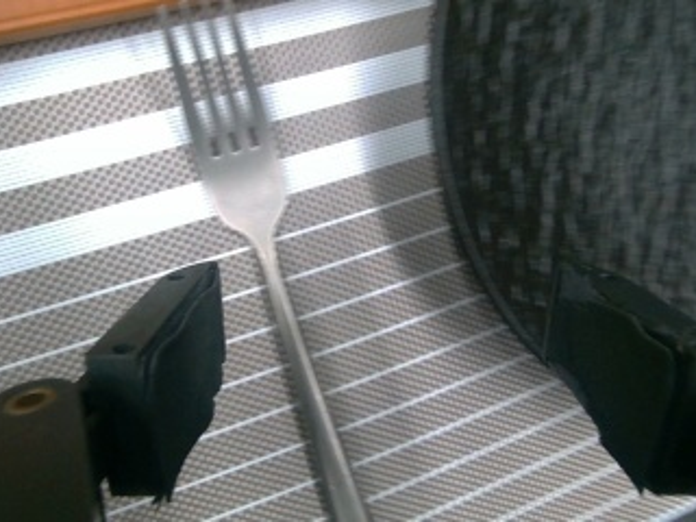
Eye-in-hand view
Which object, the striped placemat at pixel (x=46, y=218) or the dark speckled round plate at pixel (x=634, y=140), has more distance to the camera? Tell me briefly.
The farther one is the dark speckled round plate.
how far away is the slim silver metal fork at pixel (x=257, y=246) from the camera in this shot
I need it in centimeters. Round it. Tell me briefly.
14 cm, roughly.
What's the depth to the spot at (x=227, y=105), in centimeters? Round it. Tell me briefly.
14 cm.
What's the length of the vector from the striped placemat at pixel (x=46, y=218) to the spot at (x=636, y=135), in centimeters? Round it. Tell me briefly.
That's roughly 19 cm.
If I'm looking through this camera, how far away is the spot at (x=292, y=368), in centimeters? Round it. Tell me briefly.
15 cm, roughly.
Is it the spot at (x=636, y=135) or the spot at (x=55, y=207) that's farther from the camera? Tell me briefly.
The spot at (x=636, y=135) is the more distant one.
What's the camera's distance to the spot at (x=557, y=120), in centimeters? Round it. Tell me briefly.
About 15 cm from the camera.
